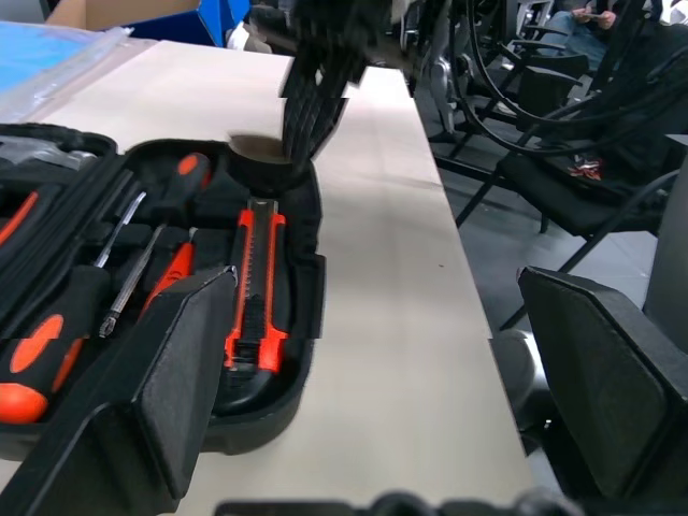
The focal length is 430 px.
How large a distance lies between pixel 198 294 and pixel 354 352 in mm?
137

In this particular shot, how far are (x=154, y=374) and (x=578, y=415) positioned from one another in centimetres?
7.3

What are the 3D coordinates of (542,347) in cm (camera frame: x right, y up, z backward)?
(4.3, -1.9, -9.0)

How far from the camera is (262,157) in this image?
0.886 feet

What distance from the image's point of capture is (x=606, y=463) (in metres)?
0.070

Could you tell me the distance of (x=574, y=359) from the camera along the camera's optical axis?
0.258ft

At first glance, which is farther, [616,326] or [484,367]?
[484,367]

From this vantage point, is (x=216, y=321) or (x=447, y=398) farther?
(x=447, y=398)

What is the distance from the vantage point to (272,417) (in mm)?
156

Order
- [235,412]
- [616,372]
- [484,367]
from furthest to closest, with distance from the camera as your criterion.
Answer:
[484,367]
[235,412]
[616,372]

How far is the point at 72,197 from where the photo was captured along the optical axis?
0.233 m

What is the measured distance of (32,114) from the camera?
0.356m

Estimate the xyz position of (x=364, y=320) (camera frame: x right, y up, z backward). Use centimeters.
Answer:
(1.1, -3.3, -22.4)

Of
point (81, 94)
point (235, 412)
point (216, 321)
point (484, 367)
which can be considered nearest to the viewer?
point (216, 321)

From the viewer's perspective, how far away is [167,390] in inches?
2.54

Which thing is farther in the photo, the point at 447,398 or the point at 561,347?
the point at 447,398

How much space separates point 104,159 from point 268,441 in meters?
0.213

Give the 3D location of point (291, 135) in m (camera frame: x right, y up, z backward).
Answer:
(-0.032, 0.076, -0.261)

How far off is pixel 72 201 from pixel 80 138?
0.090m

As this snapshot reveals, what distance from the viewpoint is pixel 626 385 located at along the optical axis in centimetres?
6.5

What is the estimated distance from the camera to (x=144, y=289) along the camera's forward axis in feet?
0.681

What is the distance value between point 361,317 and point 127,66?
434mm

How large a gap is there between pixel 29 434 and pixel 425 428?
145 millimetres
